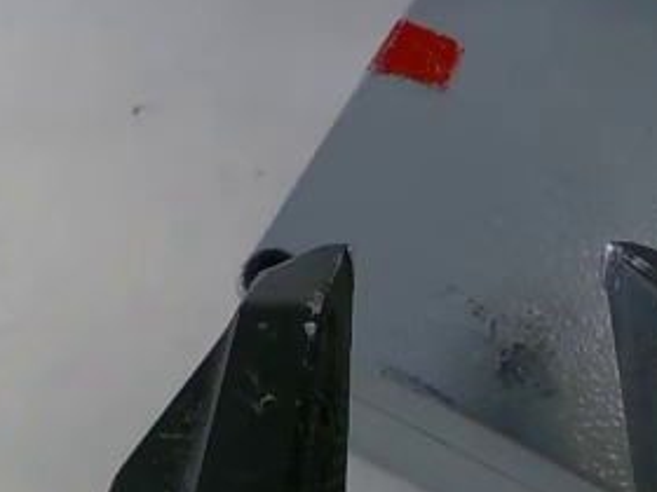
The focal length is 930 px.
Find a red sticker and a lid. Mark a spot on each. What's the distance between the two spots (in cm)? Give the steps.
Red sticker: pixel (416, 57), depth ≈ 13.4 cm
Lid: pixel (599, 134), depth ≈ 13.0 cm
Offset across the image ≈ 2.8 cm
Depth offset = 13.4 − 13.0 = 0.4 cm
Distance = √(offset across the image² + depth offset²) = √(2.8² + 0.4²) = 2.8 cm
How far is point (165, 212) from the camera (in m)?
0.181
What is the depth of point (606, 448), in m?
0.108
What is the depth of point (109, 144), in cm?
18.7
